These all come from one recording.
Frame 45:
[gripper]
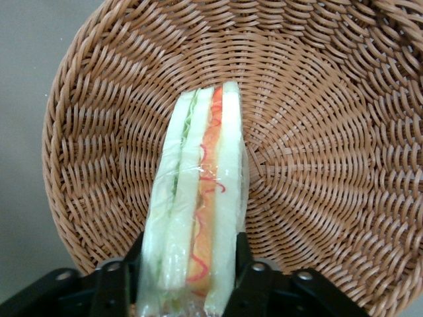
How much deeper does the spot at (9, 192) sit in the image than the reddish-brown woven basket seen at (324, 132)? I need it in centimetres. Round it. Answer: 5
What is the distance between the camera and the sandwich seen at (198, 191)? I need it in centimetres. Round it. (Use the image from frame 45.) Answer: 14
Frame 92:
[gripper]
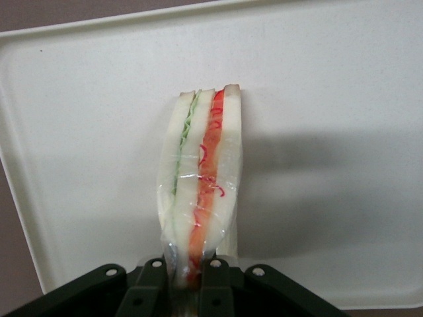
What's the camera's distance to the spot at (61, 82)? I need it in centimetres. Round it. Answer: 21
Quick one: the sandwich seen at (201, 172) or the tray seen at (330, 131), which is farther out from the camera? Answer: tray
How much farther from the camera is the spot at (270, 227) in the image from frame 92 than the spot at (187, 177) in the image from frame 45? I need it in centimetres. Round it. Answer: 8
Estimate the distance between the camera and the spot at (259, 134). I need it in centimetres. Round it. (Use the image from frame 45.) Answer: 21
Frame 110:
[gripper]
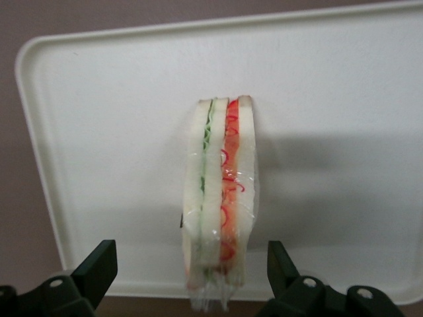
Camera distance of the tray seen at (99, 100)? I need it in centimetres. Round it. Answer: 23
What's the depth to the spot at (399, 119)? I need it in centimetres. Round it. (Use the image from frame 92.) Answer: 20
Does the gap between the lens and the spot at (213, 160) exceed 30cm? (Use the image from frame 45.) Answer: No
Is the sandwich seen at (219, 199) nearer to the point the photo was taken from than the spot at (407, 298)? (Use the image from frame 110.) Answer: Yes
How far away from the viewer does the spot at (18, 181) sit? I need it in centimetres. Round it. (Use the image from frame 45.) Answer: 26
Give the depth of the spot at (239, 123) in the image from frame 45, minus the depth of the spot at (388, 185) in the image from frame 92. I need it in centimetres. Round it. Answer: -5
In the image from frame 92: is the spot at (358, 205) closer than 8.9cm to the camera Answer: No
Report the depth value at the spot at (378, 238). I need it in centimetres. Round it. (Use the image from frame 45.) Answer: 20
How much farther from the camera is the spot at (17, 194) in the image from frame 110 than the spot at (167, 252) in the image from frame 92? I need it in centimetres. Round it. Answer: 15
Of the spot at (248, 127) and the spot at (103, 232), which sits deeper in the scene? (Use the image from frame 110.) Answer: spot at (103, 232)
